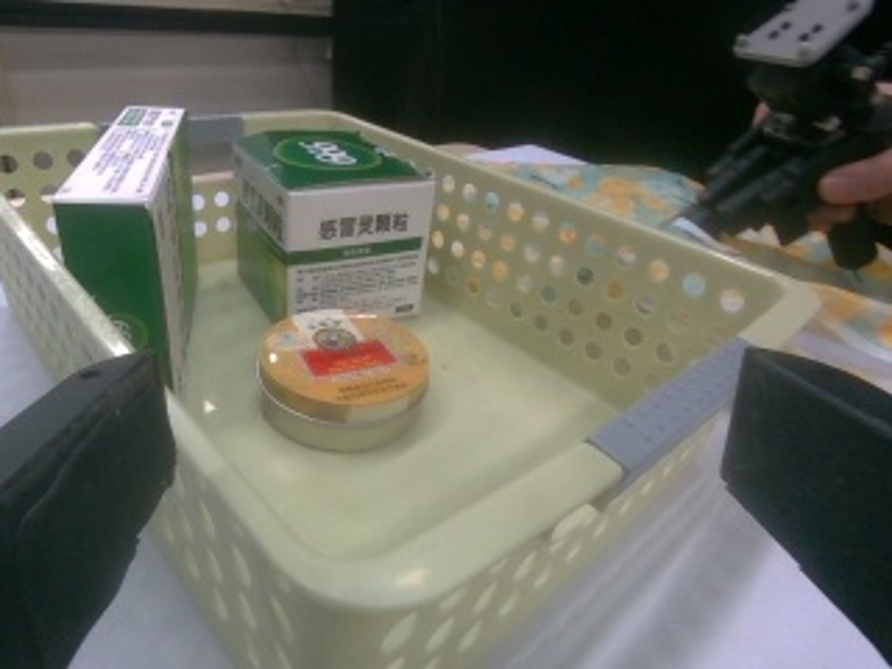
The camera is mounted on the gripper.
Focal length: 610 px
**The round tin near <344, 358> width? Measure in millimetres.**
65 millimetres.

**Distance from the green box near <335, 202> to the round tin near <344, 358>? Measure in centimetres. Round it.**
7 centimetres.

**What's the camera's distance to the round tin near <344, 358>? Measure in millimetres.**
247 millimetres.

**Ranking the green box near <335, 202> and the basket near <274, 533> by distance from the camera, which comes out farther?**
The green box.

